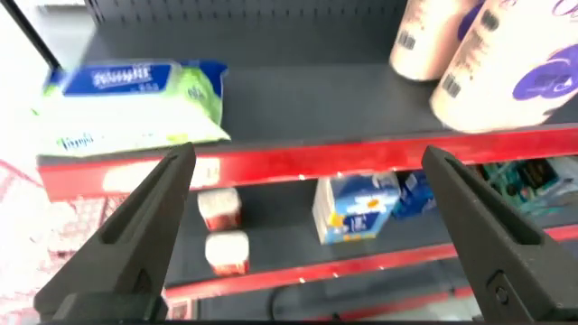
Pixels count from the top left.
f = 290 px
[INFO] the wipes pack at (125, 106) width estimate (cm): 9.3
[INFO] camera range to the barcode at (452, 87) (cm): 34.4
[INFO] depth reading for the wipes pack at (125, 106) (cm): 28.0
